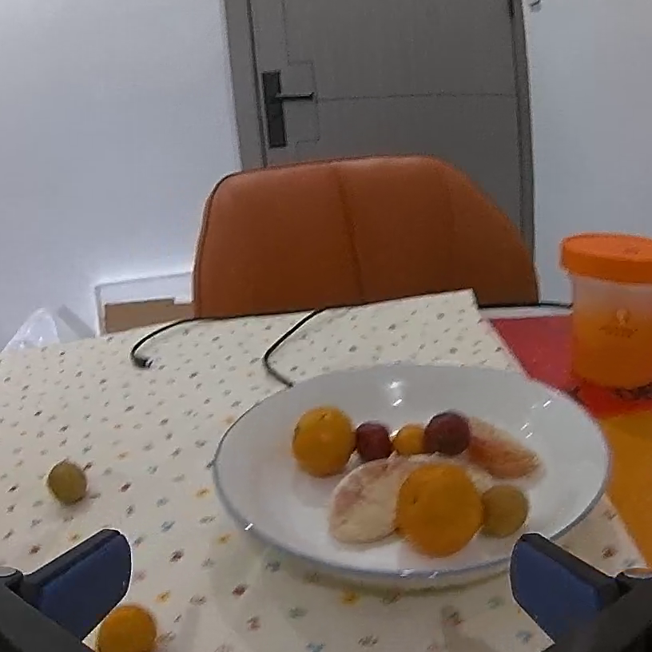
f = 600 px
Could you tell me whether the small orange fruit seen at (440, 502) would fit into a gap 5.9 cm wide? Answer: Yes.
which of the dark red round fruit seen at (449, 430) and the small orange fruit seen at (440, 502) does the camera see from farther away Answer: The dark red round fruit.
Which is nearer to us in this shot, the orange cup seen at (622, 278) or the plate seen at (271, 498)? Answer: The plate.
